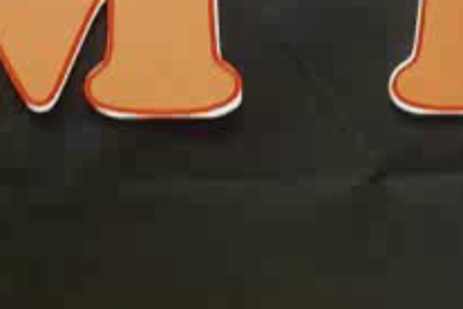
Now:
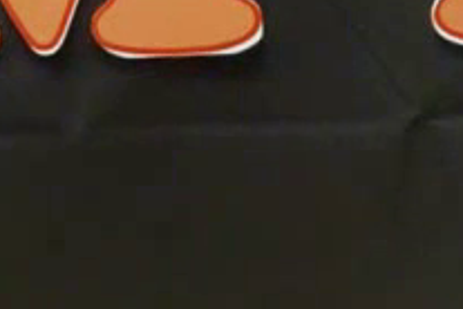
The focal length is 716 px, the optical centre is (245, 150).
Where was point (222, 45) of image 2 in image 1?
[204, 109]
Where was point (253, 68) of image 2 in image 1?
[229, 129]
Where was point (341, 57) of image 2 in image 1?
[307, 120]
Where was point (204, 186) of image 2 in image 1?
[180, 237]
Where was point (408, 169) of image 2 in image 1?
[363, 222]
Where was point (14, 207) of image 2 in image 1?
out of view
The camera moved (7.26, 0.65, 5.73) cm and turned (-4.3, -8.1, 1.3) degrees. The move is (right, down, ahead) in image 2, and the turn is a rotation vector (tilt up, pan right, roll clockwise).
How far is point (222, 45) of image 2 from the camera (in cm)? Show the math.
Match in image 1: (204, 109)
Lens distortion: too large to triangulate
Depth by eye ≈ 60.2 cm
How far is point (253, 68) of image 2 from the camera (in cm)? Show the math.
Match in image 1: (229, 129)
Lens distortion: too large to triangulate
Depth by eye ≈ 61.3 cm
